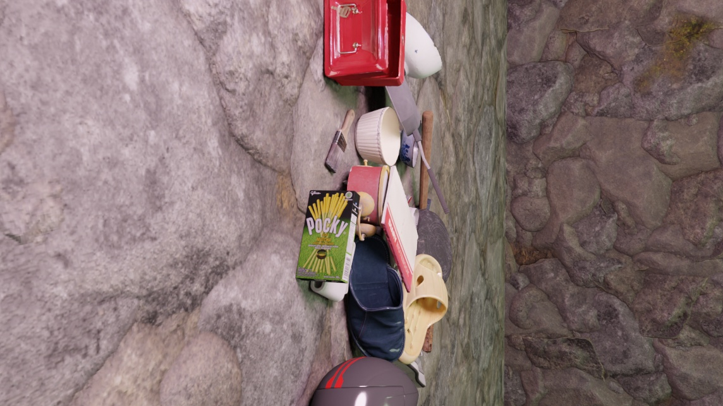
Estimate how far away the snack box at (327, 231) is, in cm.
93.8
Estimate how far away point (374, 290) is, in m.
1.055
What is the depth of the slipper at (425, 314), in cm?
123.2
